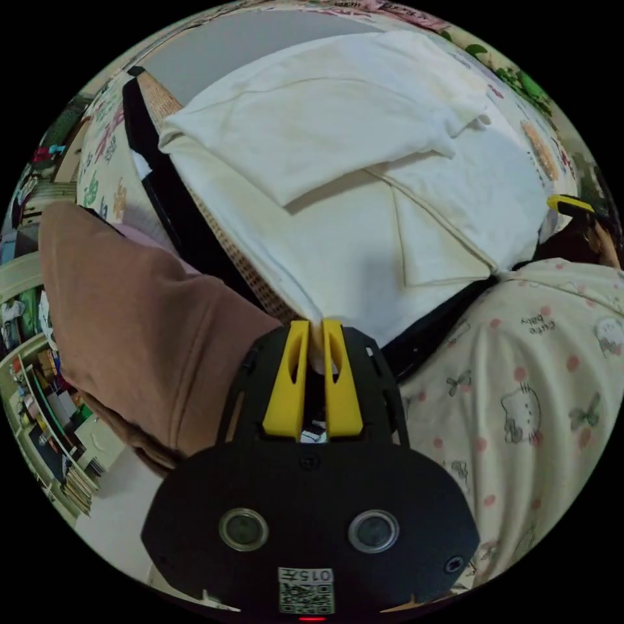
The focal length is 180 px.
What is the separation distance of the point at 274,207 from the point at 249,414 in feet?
0.58

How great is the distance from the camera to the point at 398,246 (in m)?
0.17

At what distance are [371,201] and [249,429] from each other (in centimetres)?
20.3

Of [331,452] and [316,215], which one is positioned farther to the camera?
[316,215]

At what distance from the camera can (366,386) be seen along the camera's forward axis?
0.08 meters

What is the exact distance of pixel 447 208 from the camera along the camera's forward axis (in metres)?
0.15

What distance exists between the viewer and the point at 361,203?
0.16 metres

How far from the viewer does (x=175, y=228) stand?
17.4 cm

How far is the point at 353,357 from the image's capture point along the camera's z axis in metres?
0.09

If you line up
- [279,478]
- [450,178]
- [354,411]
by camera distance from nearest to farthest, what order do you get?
1. [279,478]
2. [354,411]
3. [450,178]

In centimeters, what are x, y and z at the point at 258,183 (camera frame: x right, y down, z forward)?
(-5.7, -13.8, 15.2)

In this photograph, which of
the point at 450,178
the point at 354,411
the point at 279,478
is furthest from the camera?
the point at 450,178

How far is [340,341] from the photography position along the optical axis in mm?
102

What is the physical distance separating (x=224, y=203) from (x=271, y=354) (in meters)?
0.17

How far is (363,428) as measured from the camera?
0.06 meters

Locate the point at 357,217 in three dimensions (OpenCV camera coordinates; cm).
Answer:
(4.2, -9.8, 15.9)

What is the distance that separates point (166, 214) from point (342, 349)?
266mm

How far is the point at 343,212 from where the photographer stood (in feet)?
0.52

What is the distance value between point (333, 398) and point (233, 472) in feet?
0.16

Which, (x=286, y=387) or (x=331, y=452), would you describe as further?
(x=286, y=387)

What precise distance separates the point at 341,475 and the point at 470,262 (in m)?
0.25

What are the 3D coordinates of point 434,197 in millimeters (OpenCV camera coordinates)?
(133, -132, 147)

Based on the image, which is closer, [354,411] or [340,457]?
[340,457]
